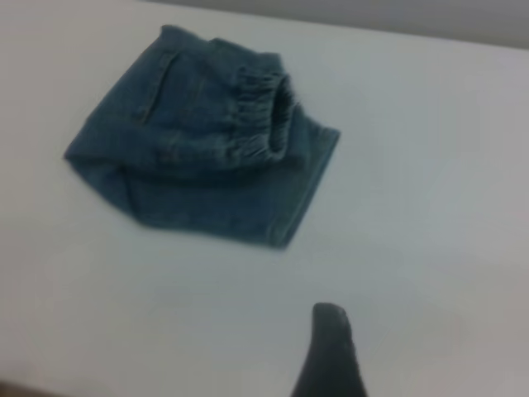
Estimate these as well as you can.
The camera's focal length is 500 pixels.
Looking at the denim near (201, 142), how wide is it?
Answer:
~28.0cm
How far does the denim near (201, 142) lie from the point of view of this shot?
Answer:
~54.9cm
